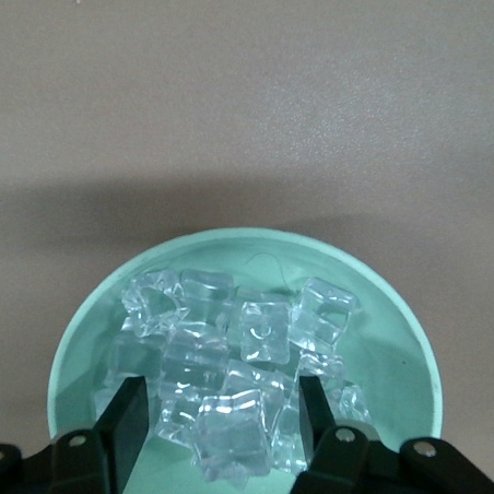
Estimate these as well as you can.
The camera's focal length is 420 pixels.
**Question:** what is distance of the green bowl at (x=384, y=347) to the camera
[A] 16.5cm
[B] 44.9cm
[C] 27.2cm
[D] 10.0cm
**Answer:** A

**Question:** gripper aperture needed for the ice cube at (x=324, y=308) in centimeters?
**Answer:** 2.2cm

